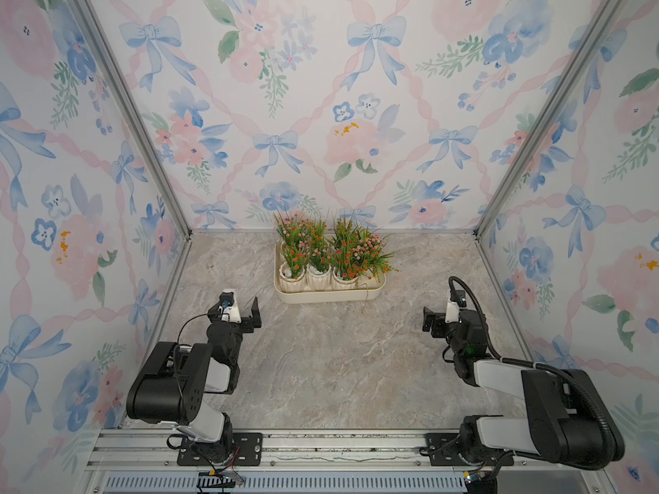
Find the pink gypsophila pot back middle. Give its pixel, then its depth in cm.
(319, 266), 101.7 cm
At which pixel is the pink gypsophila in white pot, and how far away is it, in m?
(291, 230), 1.001 m
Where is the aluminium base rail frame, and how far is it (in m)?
(396, 459), 0.749 m
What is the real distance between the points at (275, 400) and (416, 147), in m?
0.884
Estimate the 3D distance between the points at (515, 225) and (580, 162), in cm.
29.3
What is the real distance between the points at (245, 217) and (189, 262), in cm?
27.2
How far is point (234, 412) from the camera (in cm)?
81.3
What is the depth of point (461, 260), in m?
1.145
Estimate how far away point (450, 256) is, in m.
1.160
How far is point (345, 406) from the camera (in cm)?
82.6
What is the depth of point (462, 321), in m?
0.729
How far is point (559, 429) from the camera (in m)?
0.431
